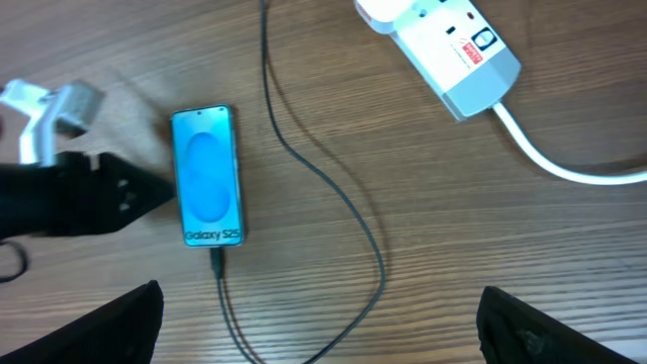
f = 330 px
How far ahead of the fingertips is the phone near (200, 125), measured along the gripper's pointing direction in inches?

10.3 in

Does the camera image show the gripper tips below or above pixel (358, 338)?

above

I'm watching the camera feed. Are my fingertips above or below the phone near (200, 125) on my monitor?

below

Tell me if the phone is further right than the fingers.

no

